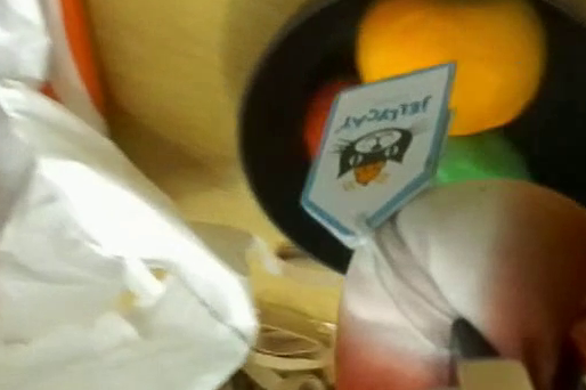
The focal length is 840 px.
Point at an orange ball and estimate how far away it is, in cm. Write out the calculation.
Position in the image: (425, 29)
Endpoints: (357, 59), (544, 66)
Size in pixels = √((544 − 357)² + (66 − 59)²) = 187 px
Real size ≈ 7.6 cm
Depth = focal length × real size / size in pixels = 840 × 7.6 / 187 = 34.1 cm
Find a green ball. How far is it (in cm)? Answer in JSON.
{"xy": [480, 156], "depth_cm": 35.5}
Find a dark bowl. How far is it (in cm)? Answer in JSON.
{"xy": [571, 133], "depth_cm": 39.4}
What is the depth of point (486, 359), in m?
0.151
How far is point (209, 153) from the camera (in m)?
0.457
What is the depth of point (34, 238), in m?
0.420
